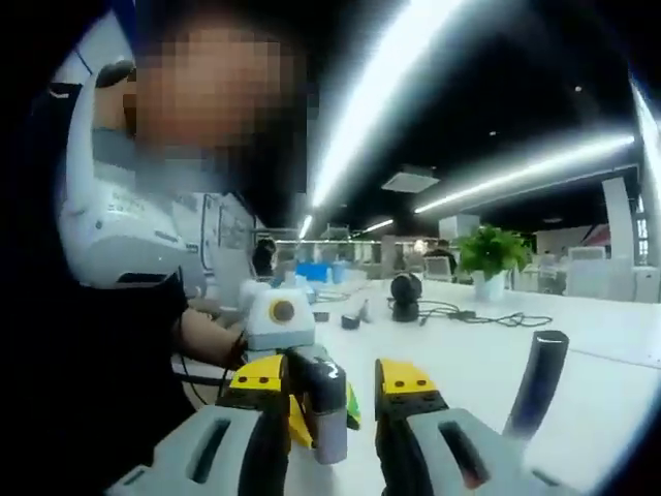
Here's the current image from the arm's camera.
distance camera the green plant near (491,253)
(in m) 0.68 metres.
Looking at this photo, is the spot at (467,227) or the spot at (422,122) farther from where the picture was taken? Probably the spot at (467,227).
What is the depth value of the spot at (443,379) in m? Looks like 0.26 metres.
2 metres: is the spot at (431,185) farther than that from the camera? yes
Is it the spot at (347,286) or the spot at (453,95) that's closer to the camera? the spot at (347,286)
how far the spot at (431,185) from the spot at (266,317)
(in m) ~4.12 metres
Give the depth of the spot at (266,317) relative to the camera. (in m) That's 0.19 metres.
